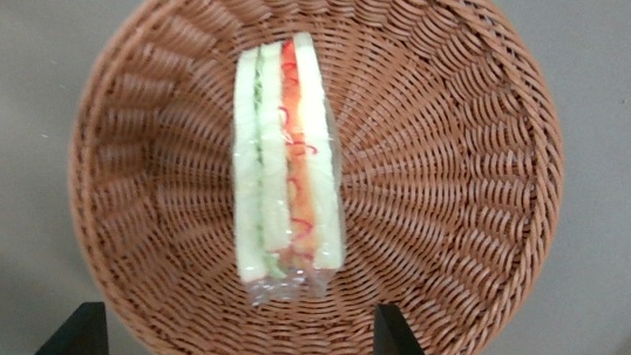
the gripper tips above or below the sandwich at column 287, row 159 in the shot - below
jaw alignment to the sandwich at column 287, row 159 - 1.8 cm right / 4.4 cm up
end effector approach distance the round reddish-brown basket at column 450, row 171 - 14.6 cm
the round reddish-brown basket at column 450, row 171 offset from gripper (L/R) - 12.9 cm right
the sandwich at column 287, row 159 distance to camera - 22.4 cm
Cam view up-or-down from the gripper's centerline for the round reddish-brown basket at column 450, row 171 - up
